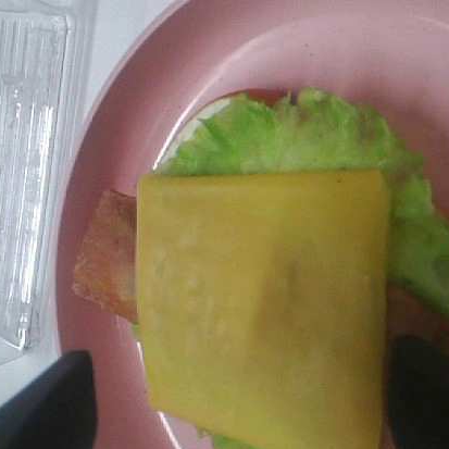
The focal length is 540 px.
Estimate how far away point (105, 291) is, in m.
0.191
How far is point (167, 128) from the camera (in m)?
0.198
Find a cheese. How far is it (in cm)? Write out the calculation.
Position in the image: (261, 266)
Endpoints: (255, 446), (264, 174)
Size in the image = √((264 - 255)² + (446 - 174)²) = 272 px
Actual size ≈ 7.6 cm
Distance = focal length × actual size / size in the image = 540 × 7.6 / 272 = 15.1 cm
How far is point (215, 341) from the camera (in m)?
0.157
